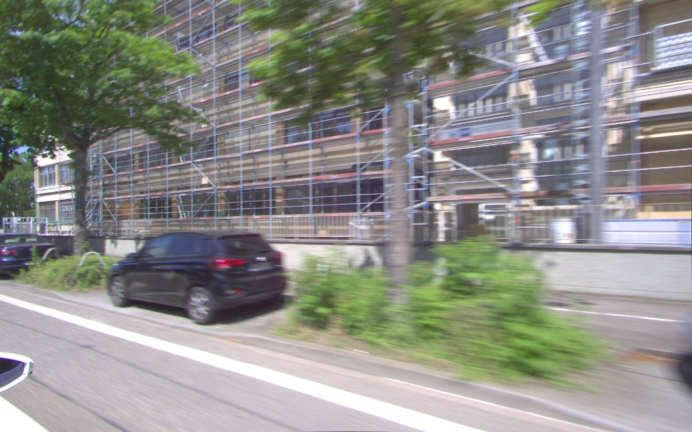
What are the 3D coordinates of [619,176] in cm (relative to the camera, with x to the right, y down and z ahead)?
(841, -138, 1090)

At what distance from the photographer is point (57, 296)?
26.6 feet

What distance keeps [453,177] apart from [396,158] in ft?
32.4

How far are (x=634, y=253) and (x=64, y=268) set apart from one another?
496 inches

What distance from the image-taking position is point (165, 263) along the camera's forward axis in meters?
6.17

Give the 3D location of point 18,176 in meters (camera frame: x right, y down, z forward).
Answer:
(-58.33, -7.87, 63.04)

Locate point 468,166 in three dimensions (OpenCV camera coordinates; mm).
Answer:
(4773, -2135, 13885)

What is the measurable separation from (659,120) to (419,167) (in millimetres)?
7973

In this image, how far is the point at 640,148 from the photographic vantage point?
11.2 m

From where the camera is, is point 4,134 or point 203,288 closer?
point 203,288

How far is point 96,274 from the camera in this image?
9.05 m

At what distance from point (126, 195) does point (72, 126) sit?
23154mm

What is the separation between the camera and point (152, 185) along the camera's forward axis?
101 feet

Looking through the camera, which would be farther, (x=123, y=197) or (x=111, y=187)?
(x=111, y=187)

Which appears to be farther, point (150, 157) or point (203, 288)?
point (150, 157)

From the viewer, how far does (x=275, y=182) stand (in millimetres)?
21372

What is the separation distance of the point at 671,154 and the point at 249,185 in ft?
65.5

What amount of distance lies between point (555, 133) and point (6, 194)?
276 feet

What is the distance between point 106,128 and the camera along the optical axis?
10000 mm

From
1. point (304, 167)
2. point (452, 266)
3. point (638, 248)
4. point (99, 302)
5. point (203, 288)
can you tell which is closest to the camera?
point (452, 266)

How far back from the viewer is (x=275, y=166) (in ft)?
76.7

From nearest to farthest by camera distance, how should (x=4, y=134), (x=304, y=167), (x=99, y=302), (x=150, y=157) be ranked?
(x=99, y=302) < (x=4, y=134) < (x=304, y=167) < (x=150, y=157)

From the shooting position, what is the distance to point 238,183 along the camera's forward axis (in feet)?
84.2
